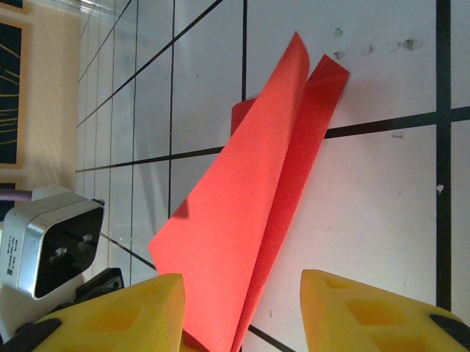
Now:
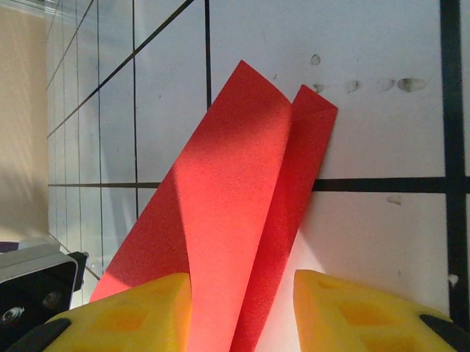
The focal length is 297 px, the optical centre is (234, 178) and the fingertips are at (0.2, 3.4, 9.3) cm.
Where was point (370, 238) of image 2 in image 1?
[374, 168]
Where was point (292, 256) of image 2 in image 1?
[306, 194]
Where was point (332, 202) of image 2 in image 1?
[342, 144]
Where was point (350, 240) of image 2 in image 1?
[357, 172]
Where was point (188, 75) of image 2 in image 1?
[225, 56]
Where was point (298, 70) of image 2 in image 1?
[322, 42]
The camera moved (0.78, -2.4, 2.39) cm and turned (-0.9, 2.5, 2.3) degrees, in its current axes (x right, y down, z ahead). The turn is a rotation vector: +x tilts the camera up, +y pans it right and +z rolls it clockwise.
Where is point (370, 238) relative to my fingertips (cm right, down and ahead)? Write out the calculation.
In image 1: (374, 168)
Lens distortion: small
With the camera's turn undone = (374, 168) rotated by (0.9, -2.5, -2.3) degrees = (358, 158)
Disparity in y = 158 - 238 = -80 px
Pixels from centre = 158 - 178 = -20 px
Depth = (focal length · move down - pixels from centre · move ahead) / disparity = (297 · (-2.4) - (-20) · 2.39) / (-80) = (-712.8 - (-47.8)) / (-80) = -665 / (-80) = 8.3 cm
Right of the camera = (x - centre x) · depth / focal length = (370 - 234) · 8.3 / 297 = 3.8 cm
Down from the camera = (y - centre y) · depth / focal length = (238 - 178) · 8.3 / 297 = 1.7 cm
From the fingertips = (right, down, depth) - fingertips = (3.8, 1.7, 8.3) - (0.2, 3.4, 9.3) = (3.6, -1.7, -1.0) cm
Is that point where the fingertips would close? no
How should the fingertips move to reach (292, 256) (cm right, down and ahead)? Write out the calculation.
In image 1: (306, 194)
Lens distortion: small
With the camera's turn undone = (306, 194) rotated by (0.9, -2.5, -2.3) degrees = (293, 187)
Disparity in y = 187 - 256 = -69 px
Pixels from centre = 187 - 178 = 9 px
Depth = (focal length · move down - pixels from centre · move ahead) / disparity = (297 · (-2.4) - 9 · 2.39) / (-69) = (-712.8 - 21.51) / (-69) = -734.31 / (-69) = 10.6 cm
Right of the camera = (x - centre x) · depth / focal length = (292 - 234) · 10.6 / 297 = 2.1 cm
Down from the camera = (y - centre y) · depth / focal length = (256 - 178) · 10.6 / 297 = 2.8 cm
From the fingertips = (right, down, depth) - fingertips = (2.1, 2.8, 10.6) - (0.2, 3.4, 9.3) = (1.9, -0.6, 1.3) cm
Is that point where the fingertips would close? maybe
